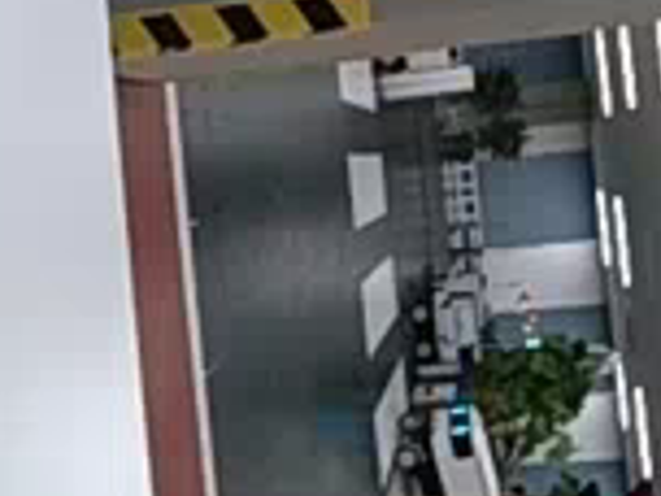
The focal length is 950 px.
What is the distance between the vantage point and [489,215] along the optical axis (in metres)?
12.090

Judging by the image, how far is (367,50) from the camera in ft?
8.617

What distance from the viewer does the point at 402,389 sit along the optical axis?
8529mm

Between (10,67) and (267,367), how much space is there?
12.769ft

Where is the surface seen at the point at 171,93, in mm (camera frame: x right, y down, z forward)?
(-564, -553, 3320)

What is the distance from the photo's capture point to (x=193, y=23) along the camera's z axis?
221.5 centimetres

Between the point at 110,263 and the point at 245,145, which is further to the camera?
the point at 245,145

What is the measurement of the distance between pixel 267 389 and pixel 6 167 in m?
3.872

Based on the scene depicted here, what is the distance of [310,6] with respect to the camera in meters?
2.149

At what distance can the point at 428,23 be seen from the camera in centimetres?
232.9

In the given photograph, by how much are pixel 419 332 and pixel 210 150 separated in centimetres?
644.3

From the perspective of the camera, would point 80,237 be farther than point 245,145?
No

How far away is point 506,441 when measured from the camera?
9.212m

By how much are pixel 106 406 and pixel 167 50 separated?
1763mm

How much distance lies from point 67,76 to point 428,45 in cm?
223.3

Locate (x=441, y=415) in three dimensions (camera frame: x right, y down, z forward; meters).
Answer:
(0.896, 1.330, 7.803)

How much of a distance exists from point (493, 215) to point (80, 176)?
38.418ft

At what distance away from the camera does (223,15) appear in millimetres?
2190

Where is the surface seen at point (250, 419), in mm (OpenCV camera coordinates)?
(-335, 706, 4047)

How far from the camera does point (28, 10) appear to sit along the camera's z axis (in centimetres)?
53.8
